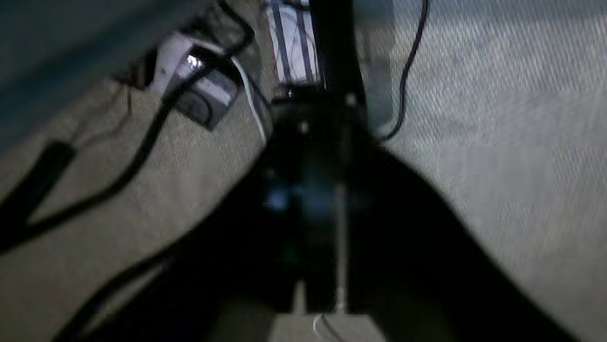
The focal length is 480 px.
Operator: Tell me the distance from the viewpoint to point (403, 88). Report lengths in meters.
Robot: 0.552 m
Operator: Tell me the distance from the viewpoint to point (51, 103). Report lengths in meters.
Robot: 0.150 m
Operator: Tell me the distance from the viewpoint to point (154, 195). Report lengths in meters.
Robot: 0.682 m
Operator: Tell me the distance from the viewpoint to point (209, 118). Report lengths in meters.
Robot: 0.599 m
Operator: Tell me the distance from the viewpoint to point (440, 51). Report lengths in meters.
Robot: 0.522 m
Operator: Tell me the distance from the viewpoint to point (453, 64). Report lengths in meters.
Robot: 0.527 m
